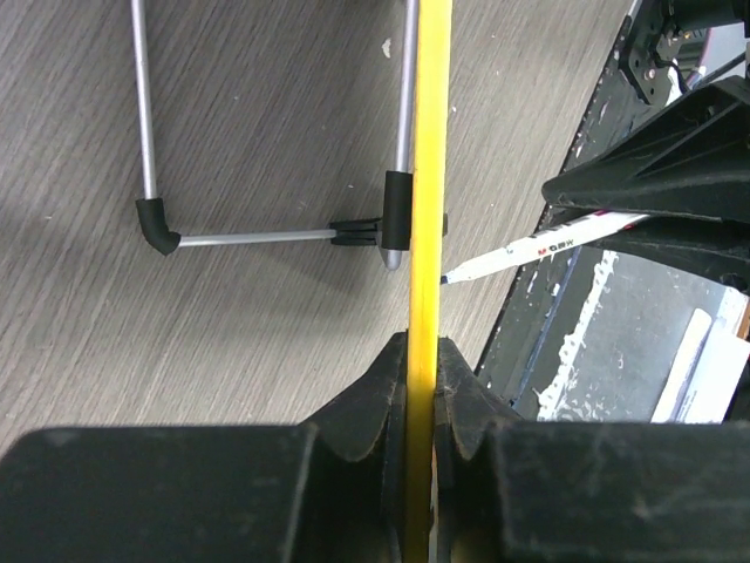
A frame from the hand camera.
Query: sideways move needed to align with the marker at (540, 246)?
Result: 0.049 metres to the right, approximately.
Query: Work out how far the marker at (540, 246) is from the camera's viewpoint.
Result: Depth: 0.205 metres.
